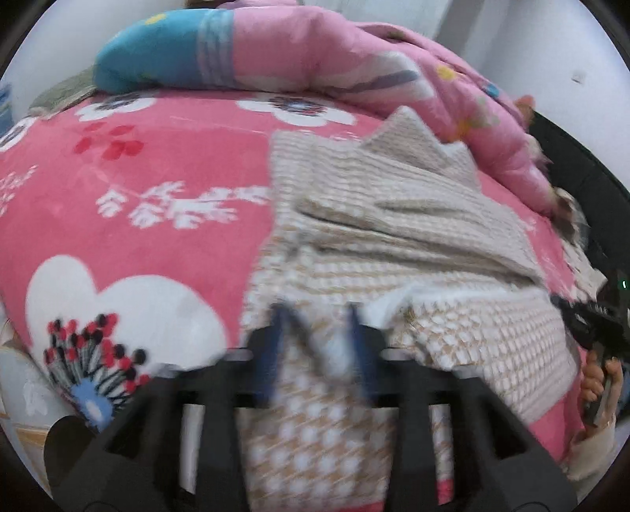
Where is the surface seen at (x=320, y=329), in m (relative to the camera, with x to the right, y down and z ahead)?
(0.002, 0.046, 0.137)

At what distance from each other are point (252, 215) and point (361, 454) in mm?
204

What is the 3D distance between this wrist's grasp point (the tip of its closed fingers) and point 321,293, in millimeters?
41

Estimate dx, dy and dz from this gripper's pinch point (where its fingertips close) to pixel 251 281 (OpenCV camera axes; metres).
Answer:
(-0.044, -0.014, 0.029)

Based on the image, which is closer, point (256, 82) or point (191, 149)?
point (191, 149)

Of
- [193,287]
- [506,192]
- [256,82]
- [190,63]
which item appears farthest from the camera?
[506,192]

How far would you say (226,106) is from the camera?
0.393m

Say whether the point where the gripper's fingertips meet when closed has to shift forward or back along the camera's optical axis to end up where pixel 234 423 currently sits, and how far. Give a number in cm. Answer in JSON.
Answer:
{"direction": "back", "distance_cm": 8.0}

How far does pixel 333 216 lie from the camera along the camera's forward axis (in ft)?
0.654

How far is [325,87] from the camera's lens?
533 mm

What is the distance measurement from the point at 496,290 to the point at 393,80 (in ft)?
1.759

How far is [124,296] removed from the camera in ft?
0.420

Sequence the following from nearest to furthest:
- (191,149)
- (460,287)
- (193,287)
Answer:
(193,287)
(460,287)
(191,149)

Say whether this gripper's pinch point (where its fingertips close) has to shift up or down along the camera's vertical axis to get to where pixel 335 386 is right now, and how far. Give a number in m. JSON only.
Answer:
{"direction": "down", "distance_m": 0.044}

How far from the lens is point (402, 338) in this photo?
150 mm

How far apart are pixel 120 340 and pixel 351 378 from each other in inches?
5.85

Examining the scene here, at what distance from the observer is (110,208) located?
0.549 ft

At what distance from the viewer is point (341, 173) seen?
0.771 feet

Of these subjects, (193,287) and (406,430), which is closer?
(406,430)

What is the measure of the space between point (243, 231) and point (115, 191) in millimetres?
157

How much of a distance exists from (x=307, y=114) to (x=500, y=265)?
1.436ft

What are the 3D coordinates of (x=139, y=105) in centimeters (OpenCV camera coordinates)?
(-37.3, -30.7, 33.7)

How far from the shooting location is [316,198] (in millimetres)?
202

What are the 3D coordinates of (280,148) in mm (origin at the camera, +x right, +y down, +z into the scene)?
(-42, -117, 259)

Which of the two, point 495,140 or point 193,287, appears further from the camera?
point 495,140

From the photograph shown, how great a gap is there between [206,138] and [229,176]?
106 millimetres

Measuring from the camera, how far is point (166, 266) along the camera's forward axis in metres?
0.154
